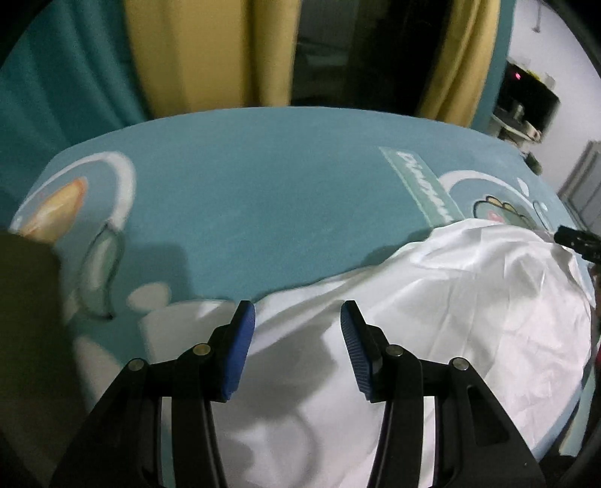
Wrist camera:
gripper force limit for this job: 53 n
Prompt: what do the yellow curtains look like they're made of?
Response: some kind of fabric

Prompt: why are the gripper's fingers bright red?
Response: they're not red, they're black with a bluish tint on the inner pads.

Prompt: Judging from the image, how far is the spot at <431, 300> from the teal cartoon-print blanket at <262, 187> (cm)? Answer in a sentence.
Response: distance from the spot at <431, 300> to the teal cartoon-print blanket at <262, 187> is roughly 17.0 centimetres

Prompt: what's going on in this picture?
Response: a black two-fingered gripper is over a teal printed surface with a crumpled white cloth on it, with yellow and teal curtains behind.

Prompt: Checking: how far is the point at <450, 116> from the point at <354, 411> (cm)? Answer in a sentence.
Response: The point at <450, 116> and the point at <354, 411> are 96.1 centimetres apart.

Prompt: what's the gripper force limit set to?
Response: 53 n

